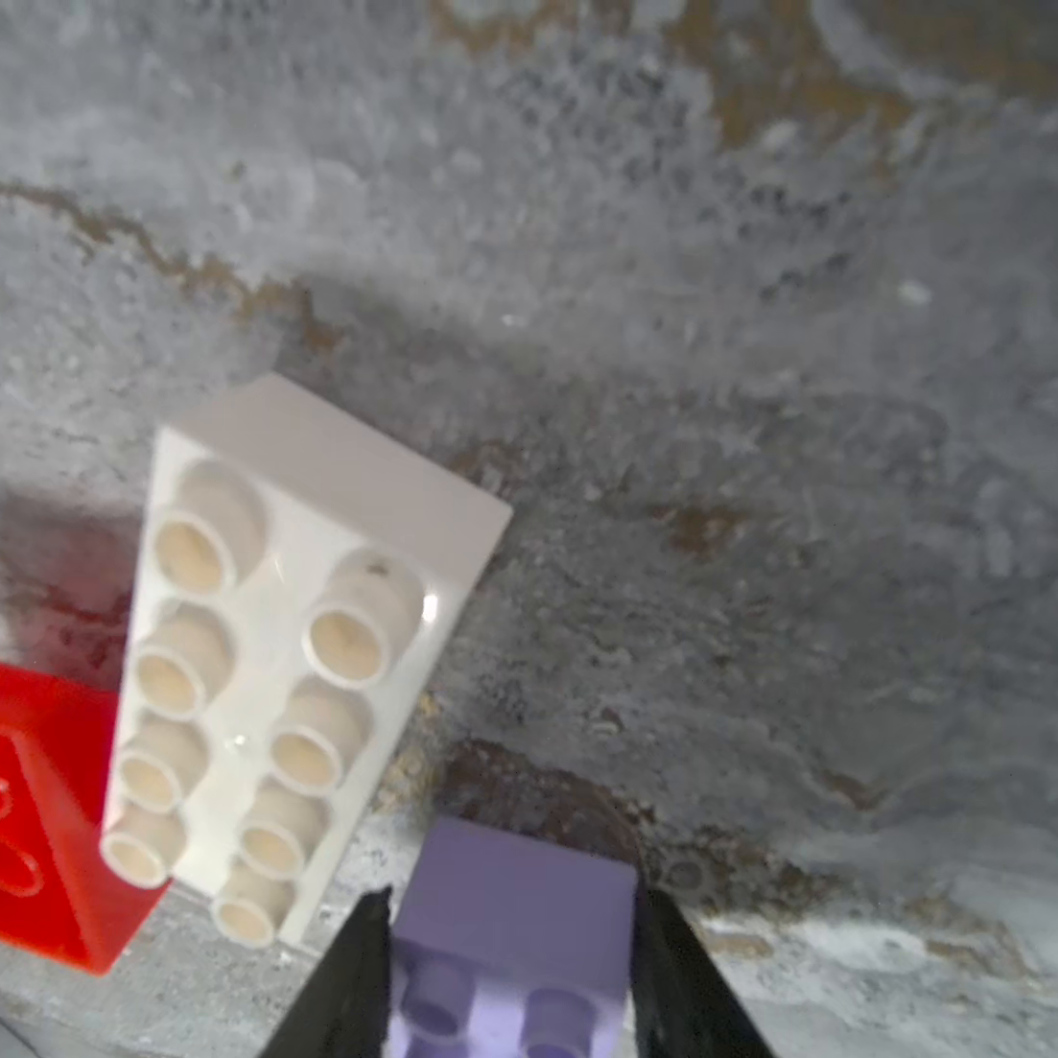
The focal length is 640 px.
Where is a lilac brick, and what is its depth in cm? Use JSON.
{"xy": [517, 913], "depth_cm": 8.7}
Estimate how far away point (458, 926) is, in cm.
8.6
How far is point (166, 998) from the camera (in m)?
0.150
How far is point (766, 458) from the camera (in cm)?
6.6
